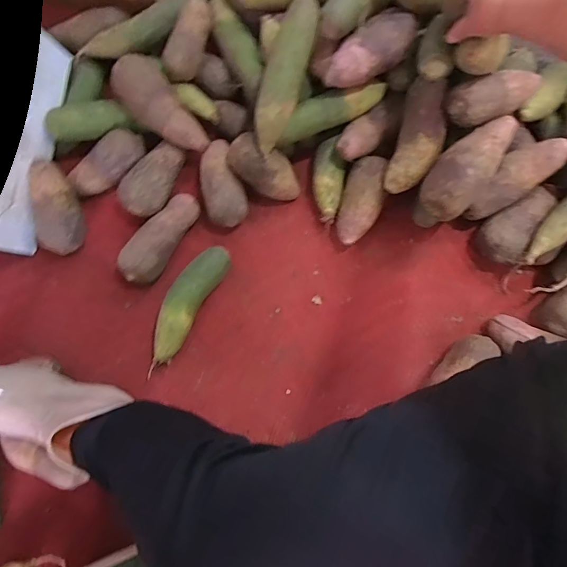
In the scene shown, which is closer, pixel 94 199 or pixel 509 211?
pixel 509 211

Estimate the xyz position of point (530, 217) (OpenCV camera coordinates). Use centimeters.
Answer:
(39.4, -10.5, 63.7)

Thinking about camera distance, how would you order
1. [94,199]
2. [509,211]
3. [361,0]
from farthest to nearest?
[94,199]
[509,211]
[361,0]

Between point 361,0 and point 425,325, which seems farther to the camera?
point 425,325

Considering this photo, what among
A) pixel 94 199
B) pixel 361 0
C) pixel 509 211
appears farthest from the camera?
pixel 94 199

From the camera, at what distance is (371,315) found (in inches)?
26.53

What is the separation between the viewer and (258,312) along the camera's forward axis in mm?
675

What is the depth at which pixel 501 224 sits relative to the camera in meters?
0.642

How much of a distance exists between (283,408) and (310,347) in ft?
0.349

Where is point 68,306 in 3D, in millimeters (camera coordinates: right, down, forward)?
(-376, 40, 698)

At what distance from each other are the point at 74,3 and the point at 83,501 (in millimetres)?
898

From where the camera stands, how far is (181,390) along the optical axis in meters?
0.631

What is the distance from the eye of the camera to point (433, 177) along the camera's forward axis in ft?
1.984

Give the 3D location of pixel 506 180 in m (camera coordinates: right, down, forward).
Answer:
(0.348, -0.161, 0.624)

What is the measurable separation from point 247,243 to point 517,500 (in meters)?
0.521

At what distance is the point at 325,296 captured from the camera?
0.678m

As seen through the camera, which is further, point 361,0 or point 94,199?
point 94,199

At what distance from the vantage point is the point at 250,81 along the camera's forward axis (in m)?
0.669

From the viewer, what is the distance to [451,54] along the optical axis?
1.843ft

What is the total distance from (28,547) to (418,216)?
2.562 ft

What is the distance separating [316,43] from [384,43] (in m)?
0.098

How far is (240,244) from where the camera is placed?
69.7 cm

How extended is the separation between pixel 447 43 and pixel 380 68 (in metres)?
0.095
